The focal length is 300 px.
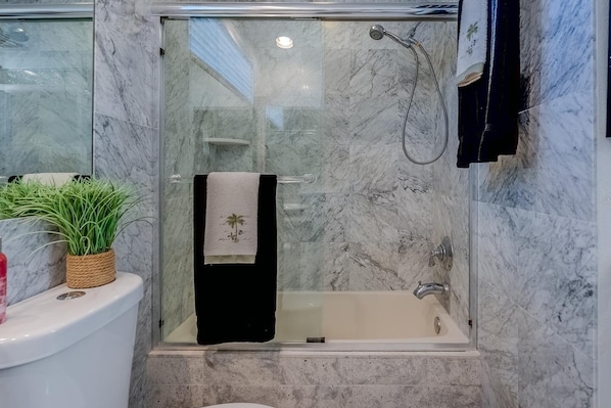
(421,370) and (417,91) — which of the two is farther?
(417,91)

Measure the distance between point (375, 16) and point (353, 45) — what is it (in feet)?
2.09

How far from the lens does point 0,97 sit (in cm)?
73

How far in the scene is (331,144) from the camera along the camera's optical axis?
1891mm

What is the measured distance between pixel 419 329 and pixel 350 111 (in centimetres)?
137

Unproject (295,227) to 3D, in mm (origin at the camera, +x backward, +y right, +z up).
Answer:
(-1459, -45, -115)

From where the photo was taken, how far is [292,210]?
56.9 inches

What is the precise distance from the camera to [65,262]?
0.87m

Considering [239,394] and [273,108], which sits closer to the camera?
[239,394]

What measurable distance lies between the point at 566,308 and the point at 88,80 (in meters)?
1.53

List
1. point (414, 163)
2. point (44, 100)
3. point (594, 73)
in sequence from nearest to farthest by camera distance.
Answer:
point (594, 73) < point (44, 100) < point (414, 163)

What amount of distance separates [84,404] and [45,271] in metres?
0.36

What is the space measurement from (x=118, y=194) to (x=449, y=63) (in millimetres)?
1600

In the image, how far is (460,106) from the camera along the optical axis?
3.49 feet

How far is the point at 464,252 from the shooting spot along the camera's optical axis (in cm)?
132

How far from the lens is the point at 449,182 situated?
60.6 inches

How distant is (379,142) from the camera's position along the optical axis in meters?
1.88

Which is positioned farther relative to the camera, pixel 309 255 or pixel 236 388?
pixel 309 255

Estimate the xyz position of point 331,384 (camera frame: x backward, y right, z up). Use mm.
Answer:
(-1175, 105, -713)

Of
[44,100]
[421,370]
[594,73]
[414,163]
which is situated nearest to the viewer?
[594,73]

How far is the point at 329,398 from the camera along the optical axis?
3.84 feet

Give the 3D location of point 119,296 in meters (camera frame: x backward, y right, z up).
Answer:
(-0.77, -0.47, -0.23)

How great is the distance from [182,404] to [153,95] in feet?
4.19
